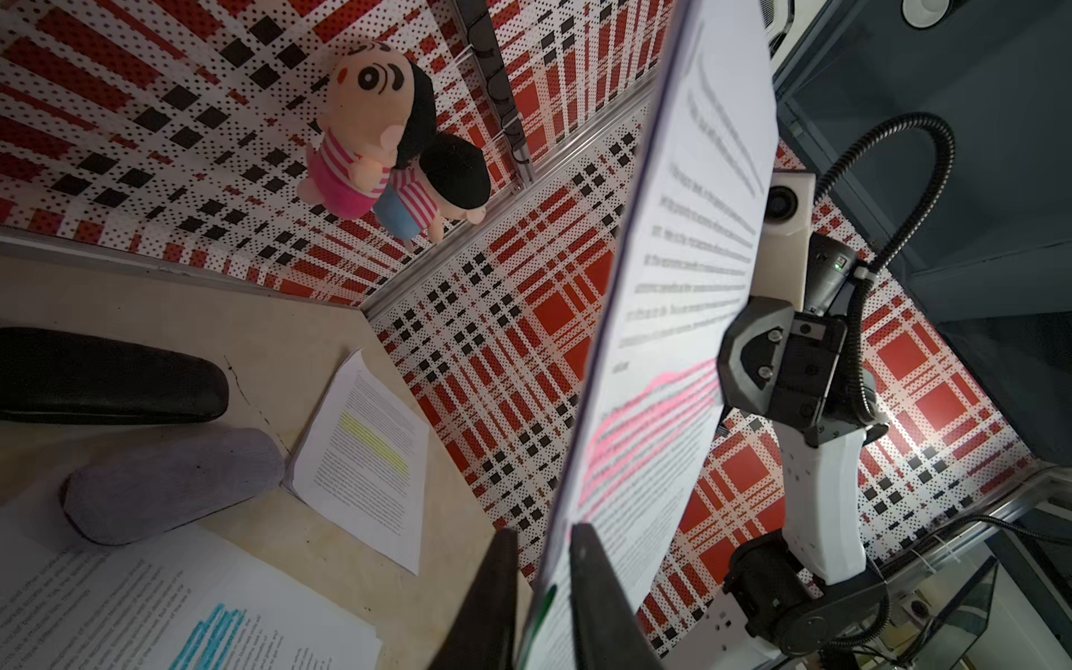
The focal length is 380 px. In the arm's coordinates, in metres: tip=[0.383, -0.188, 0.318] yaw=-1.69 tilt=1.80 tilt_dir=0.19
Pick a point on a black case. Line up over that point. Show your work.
Black case: pixel (109, 376)
Spot straight below the gripper: (542, 544)
Error right in the picture ≈ -0.214 m
Error up in the picture ≈ 0.198 m
Picture right, in the arm's axes = (cos(yaw), sin(yaw)) = (cos(-1.69), sin(-1.69)) = (-0.119, -0.993)
Picture up, in the arm's axes = (-sin(yaw), cos(yaw)) = (0.993, -0.119)
Move = error right × picture right + error up × picture up = -0.214 × (-0.119, -0.993) + 0.198 × (0.993, -0.119) = (0.222, 0.189) m
New position = tip + move = (0.383, -0.188) + (0.222, 0.189) = (0.605, 0.001) m
Length of the move = √(0.222² + 0.189²) = 0.292 m
Lined up before the move (within 0.02 m)? 0.292 ≥ 0.02, so no
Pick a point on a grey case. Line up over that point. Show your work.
Grey case: pixel (174, 485)
Spot straight below the gripper: (542, 544)
Error right in the picture ≈ -0.118 m
Error up in the picture ≈ 0.183 m
Picture right, in the arm's axes = (cos(yaw), sin(yaw)) = (cos(-1.69), sin(-1.69)) = (-0.119, -0.993)
Picture up, in the arm's axes = (-sin(yaw), cos(yaw)) = (0.993, -0.119)
Move = error right × picture right + error up × picture up = -0.118 × (-0.119, -0.993) + 0.183 × (0.993, -0.119) = (0.196, 0.095) m
New position = tip + move = (0.383, -0.188) + (0.196, 0.095) = (0.579, -0.093) m
Length of the move = √(0.196² + 0.095²) = 0.218 m
Lined up before the move (within 0.02 m)? 0.218 ≥ 0.02, so no
